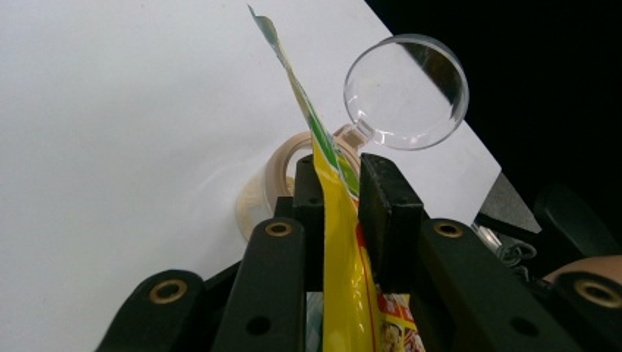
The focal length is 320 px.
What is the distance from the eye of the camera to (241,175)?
0.990 ft

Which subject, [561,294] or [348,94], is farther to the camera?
[348,94]

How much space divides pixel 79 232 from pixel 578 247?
525 millimetres

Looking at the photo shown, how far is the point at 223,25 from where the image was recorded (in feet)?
1.141

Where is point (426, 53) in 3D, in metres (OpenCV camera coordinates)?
(0.068, -0.073, 0.188)

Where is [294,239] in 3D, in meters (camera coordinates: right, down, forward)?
(-0.004, 0.014, 0.072)

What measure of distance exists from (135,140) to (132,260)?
0.100 meters

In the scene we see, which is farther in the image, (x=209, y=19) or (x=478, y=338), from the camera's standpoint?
(x=209, y=19)

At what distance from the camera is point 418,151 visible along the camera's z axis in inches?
16.56

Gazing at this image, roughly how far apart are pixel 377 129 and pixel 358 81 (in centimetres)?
3.8

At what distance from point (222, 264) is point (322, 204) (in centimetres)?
21.2

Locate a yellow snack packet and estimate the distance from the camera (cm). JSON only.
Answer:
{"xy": [342, 294], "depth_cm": 8.1}

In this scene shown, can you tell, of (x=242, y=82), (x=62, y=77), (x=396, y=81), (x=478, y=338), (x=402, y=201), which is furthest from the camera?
(x=242, y=82)

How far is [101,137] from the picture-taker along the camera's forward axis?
258 millimetres

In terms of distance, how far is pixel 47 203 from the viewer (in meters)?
0.228

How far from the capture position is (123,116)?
271 mm

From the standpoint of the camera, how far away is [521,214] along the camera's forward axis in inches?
58.74

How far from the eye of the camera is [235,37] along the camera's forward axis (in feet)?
1.146
